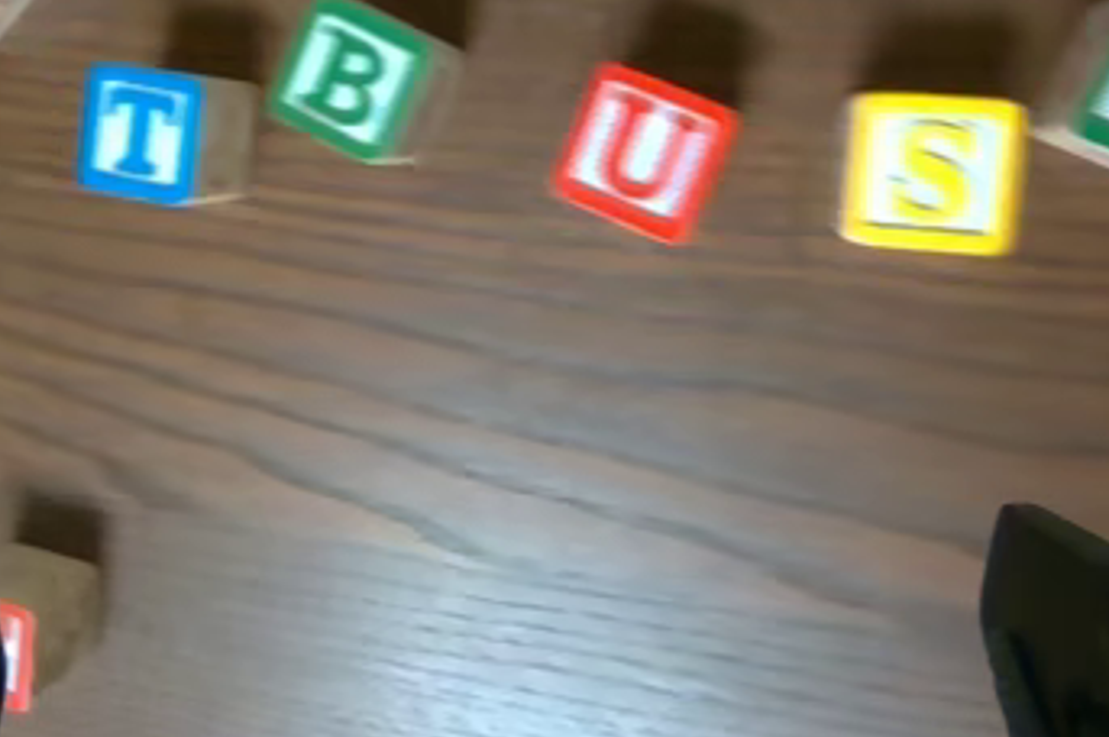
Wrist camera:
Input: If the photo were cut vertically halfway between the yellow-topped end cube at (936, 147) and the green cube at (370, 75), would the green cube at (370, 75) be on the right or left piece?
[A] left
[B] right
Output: A
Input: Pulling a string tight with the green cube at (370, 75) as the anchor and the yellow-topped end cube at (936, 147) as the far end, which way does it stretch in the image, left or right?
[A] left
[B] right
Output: B
